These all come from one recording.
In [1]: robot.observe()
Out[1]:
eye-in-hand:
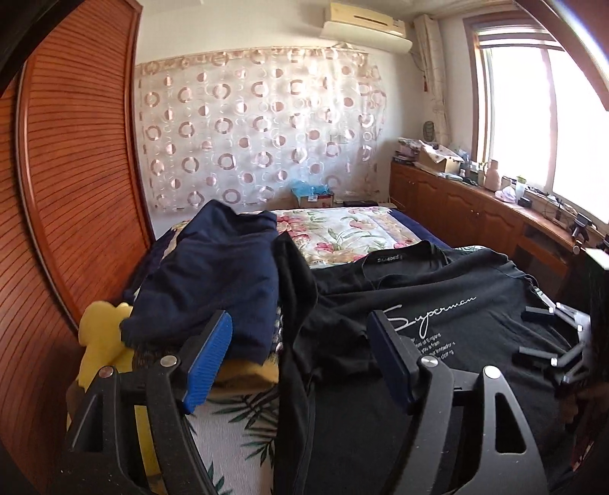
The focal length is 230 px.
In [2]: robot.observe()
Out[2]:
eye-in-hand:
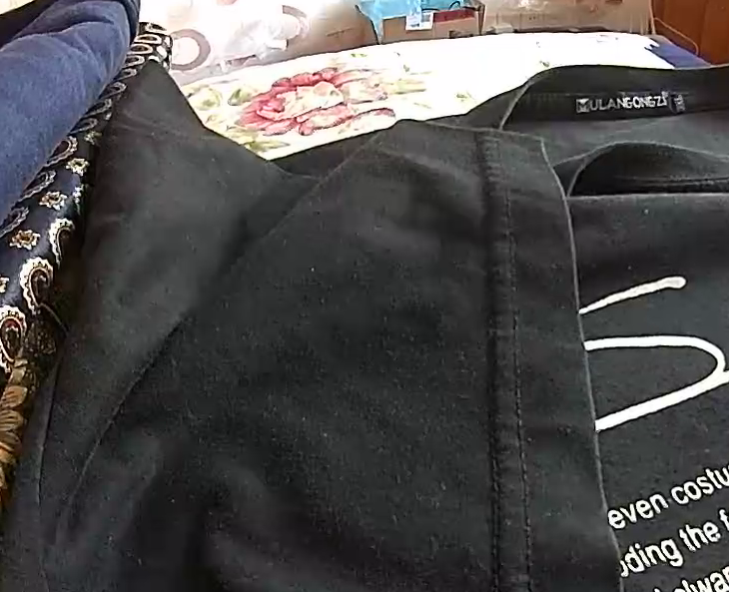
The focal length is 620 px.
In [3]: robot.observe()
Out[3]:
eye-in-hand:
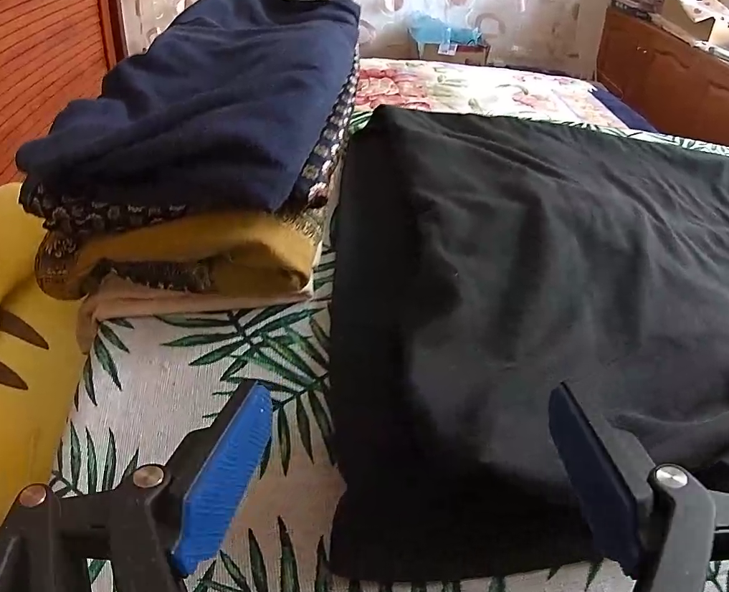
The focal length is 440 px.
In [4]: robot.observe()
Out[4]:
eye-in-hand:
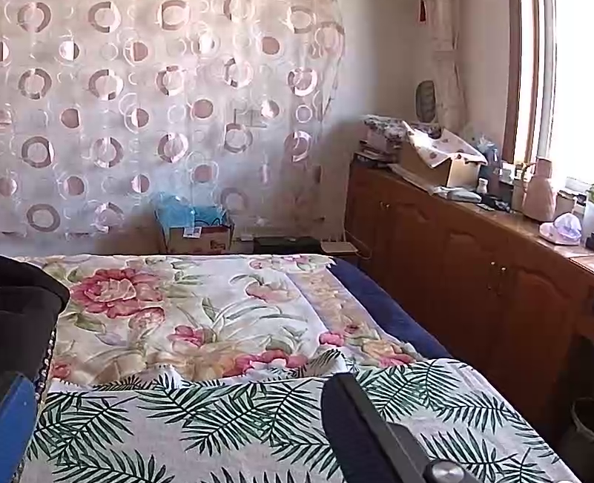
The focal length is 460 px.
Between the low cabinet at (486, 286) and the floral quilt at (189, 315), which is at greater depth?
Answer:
The low cabinet
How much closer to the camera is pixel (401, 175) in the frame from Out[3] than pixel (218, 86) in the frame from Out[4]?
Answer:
1809 millimeters
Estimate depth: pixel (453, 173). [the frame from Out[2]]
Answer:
191 millimeters
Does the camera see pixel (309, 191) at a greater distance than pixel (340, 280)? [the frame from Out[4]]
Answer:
Yep
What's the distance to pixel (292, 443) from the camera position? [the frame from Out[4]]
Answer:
429 millimeters
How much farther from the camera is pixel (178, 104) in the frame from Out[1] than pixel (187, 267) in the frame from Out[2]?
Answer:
1334 millimeters
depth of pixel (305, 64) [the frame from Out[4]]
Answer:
2197 millimeters
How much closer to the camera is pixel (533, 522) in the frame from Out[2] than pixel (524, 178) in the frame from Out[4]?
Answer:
1673 millimeters
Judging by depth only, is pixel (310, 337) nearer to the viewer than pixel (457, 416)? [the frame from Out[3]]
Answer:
Nope
